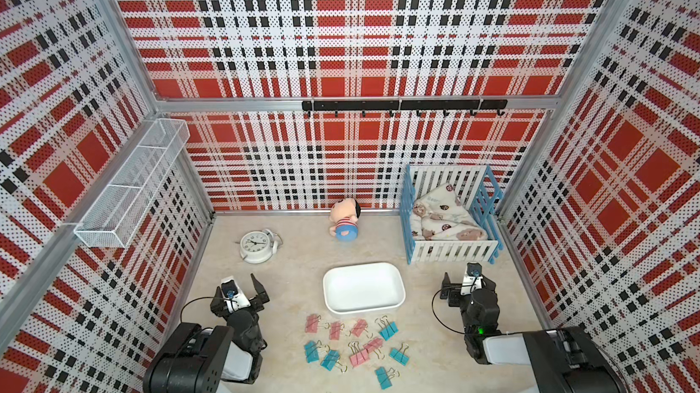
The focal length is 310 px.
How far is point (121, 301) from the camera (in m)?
0.79
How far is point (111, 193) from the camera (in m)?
0.71
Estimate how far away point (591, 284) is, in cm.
83.3
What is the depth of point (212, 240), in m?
1.16
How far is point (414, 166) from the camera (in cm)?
112.3
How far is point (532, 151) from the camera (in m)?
1.03
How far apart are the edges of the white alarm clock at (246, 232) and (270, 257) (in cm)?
12.6
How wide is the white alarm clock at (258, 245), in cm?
14.3
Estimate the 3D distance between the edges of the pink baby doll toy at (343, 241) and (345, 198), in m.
0.17
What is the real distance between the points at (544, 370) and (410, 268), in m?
0.60
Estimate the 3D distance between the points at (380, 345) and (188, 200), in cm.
85.5
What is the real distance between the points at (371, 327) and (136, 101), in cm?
92.8
